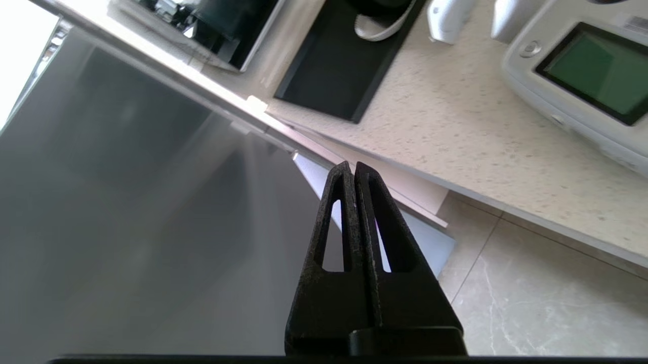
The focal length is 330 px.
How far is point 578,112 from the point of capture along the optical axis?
0.824 feet

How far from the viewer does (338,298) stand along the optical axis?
76 millimetres

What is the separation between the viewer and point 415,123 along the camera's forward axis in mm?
410

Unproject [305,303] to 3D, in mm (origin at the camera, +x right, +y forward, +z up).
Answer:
(-5, 75, -27)

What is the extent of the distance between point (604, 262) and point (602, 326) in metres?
0.166

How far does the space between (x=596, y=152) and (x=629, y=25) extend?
95 mm

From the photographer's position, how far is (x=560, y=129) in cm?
29.2

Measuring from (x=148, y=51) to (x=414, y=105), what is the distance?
410mm

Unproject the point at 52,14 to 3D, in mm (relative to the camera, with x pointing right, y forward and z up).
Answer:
(-328, 387, 204)

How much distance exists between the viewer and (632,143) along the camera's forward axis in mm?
219

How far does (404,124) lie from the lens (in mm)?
423

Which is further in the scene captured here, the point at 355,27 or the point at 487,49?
the point at 355,27

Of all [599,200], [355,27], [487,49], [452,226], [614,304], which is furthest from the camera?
[452,226]

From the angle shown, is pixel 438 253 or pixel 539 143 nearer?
pixel 539 143

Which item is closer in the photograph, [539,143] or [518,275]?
[539,143]

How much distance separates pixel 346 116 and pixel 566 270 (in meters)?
0.854

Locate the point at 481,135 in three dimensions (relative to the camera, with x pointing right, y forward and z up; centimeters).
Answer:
(16.4, 34.4, 5.2)

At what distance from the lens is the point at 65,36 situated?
1.331 ft

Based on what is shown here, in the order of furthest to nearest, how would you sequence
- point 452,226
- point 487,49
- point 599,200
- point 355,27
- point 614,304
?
point 452,226 > point 614,304 > point 355,27 > point 487,49 > point 599,200

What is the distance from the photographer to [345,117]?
0.504 metres

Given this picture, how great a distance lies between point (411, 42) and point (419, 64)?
0.153ft

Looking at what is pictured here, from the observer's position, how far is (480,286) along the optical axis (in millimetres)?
1058

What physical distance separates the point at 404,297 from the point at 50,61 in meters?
0.541
